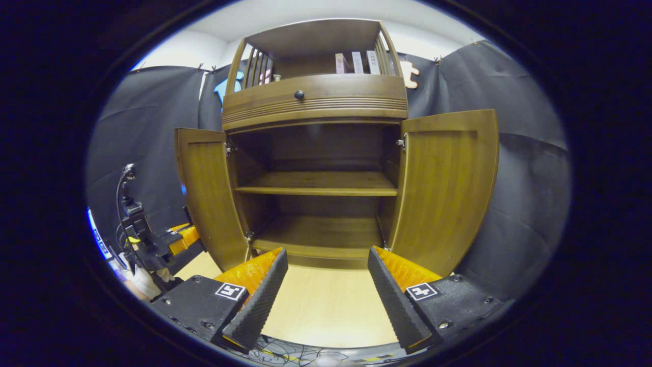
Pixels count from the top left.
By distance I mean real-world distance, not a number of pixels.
Between the spot at pixel <235, 152> and the spot at pixel <405, 288>, the distance is 24 inches.
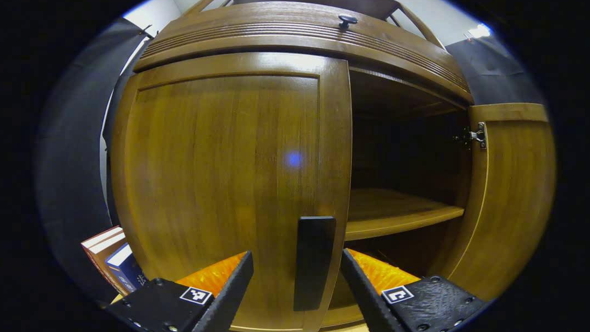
Between the spot at pixel <335, 114> and the spot at pixel <195, 124>, the distance is 5 inches.
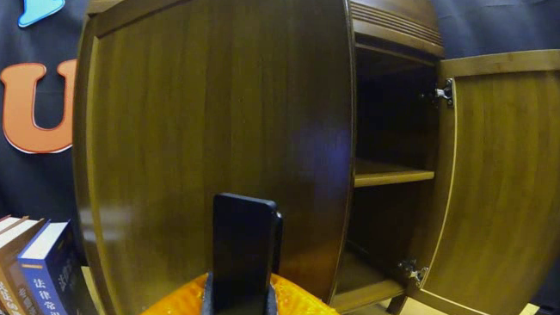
Between the spot at pixel <330, 289> and the spot at pixel <452, 132>, the distance is 16 inches.
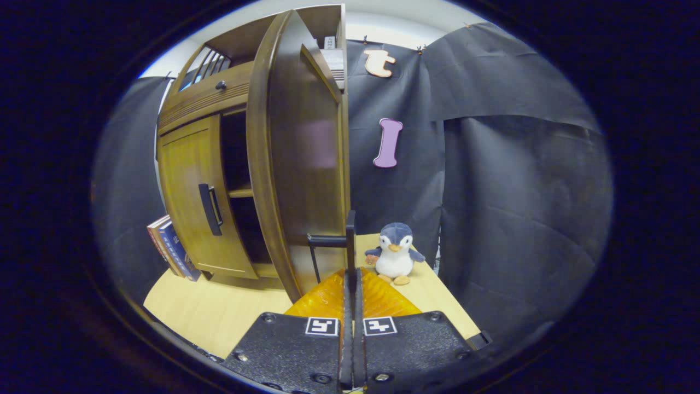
Between the spot at pixel <368, 301> and the spot at pixel <452, 215>, the distance is 38 inches.
